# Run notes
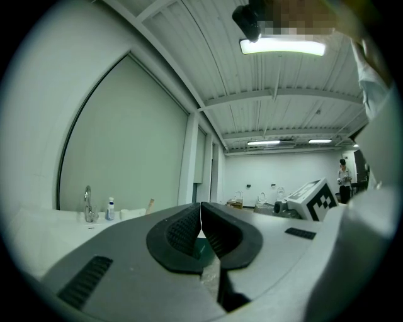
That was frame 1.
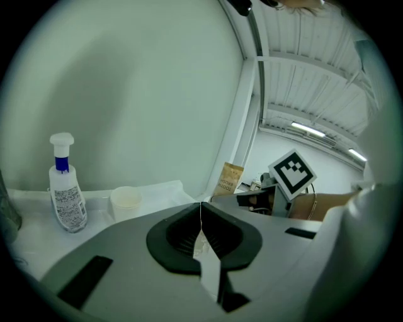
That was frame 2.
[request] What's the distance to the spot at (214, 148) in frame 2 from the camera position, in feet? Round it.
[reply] 3
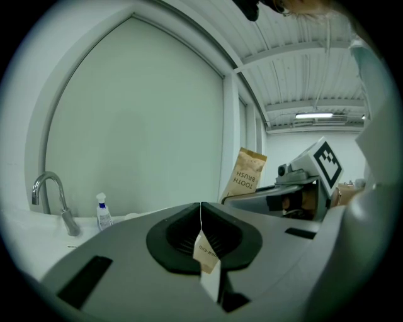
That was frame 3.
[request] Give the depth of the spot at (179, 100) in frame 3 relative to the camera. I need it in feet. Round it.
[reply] 2
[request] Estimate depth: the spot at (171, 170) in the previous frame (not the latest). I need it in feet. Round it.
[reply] 2
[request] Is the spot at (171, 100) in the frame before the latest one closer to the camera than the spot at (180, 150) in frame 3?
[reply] Yes
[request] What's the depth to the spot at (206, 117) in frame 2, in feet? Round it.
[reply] 2
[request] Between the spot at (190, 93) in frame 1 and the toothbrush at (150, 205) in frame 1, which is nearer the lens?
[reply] toothbrush at (150, 205) in frame 1
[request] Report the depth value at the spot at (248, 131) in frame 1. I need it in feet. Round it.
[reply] 9
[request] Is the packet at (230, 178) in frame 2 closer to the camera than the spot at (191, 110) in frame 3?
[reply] Yes
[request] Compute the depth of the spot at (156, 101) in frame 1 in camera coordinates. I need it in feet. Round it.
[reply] 4
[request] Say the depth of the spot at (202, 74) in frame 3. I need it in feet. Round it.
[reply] 3
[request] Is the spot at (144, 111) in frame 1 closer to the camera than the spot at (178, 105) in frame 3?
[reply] No
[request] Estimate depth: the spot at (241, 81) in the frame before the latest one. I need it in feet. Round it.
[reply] 3
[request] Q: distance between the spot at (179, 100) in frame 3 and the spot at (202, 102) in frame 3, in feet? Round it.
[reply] 1
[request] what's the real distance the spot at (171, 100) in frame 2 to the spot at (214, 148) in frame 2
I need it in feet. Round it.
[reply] 2
